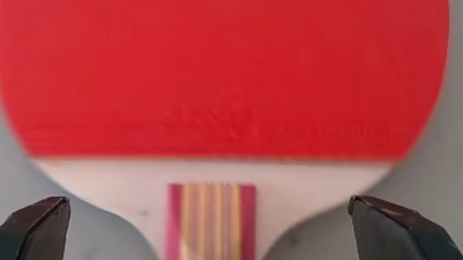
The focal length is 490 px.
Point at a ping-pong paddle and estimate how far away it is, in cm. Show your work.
Position in the image: (219, 55)
Endpoints: (28, 151), (408, 151)
Size in pixels = 408 − 28 = 380 px
True size ≈ 11.3 cm
Distance = focal length × true size ÷ size in pixels = 490 × 11.3 ÷ 380 = 14.6 cm
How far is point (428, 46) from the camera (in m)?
0.15
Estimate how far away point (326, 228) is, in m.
0.15
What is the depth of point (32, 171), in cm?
15.9
